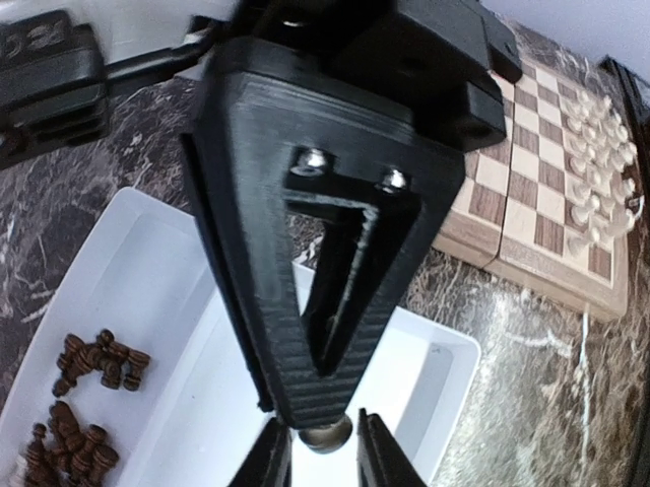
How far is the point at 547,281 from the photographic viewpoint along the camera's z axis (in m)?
0.221

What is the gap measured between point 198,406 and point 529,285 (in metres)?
0.255

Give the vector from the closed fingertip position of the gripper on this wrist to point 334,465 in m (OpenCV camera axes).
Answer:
(0.009, 0.085, 0.097)

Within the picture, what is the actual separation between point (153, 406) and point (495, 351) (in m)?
0.242

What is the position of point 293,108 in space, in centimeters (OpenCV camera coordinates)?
(-0.4, -2.6, 6.3)

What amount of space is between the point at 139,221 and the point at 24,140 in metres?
0.196

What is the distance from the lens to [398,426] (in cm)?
20.0

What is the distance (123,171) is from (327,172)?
26.9 centimetres

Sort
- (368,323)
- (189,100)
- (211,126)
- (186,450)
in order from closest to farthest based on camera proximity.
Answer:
(211,126), (368,323), (186,450), (189,100)

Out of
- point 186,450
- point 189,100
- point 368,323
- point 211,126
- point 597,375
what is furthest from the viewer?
point 189,100

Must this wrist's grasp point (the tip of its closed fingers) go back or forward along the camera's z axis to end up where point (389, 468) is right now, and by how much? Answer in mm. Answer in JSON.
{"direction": "back", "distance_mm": 30}

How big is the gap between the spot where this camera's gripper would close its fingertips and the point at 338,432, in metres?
0.007

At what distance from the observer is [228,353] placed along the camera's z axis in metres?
0.216

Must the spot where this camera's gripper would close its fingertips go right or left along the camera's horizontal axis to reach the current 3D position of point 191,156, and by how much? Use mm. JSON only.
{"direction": "left", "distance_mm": 36}

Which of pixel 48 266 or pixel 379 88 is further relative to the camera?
pixel 48 266

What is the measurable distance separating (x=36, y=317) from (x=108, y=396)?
9.9 centimetres

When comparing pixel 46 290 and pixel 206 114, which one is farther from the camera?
pixel 46 290

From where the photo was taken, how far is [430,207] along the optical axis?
0.084m

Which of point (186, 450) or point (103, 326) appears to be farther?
point (103, 326)

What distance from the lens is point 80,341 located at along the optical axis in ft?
0.682

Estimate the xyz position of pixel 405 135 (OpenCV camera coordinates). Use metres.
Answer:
(0.021, -0.025, 0.076)

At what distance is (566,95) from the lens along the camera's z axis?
0.305m

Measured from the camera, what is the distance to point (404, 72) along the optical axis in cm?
6.4

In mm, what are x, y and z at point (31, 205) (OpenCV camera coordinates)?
(-275, -38, 258)

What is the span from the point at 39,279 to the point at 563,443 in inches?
17.58

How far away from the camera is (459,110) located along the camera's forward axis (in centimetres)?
6.7

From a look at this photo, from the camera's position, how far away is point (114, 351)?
0.197m
